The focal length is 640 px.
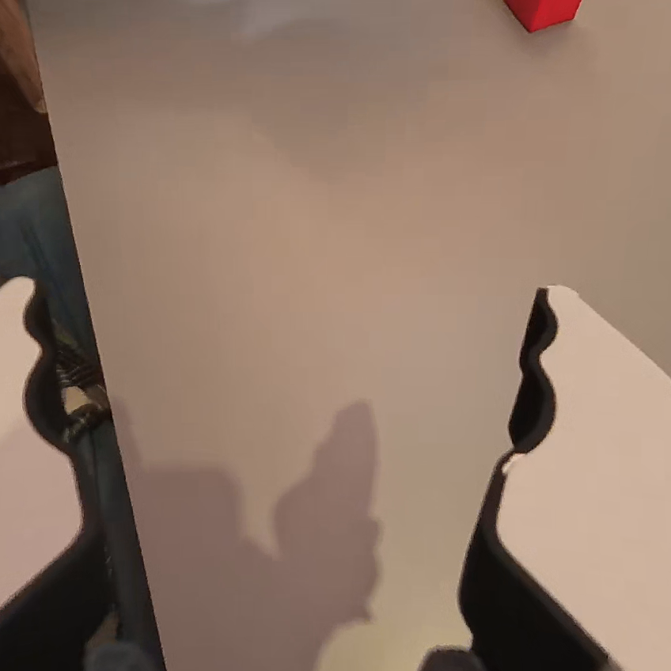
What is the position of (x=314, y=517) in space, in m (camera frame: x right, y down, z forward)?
(-0.011, 0.080, 0.284)

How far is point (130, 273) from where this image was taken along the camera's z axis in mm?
331

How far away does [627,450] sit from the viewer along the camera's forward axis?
87 mm

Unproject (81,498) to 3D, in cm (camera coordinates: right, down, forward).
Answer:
(-3.0, 1.9, 7.4)

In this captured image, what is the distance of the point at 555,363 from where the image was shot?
0.102 meters

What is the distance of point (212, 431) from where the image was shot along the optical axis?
0.978 ft

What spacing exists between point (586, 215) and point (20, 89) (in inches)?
33.87

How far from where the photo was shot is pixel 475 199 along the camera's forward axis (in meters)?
0.352

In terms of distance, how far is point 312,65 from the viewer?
0.391m

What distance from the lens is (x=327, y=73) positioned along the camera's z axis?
15.30 inches

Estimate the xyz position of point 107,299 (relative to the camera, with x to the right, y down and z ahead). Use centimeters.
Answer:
(-12.1, -1.9, 32.5)

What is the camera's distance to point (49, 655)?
6.8cm

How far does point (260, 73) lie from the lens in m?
0.388
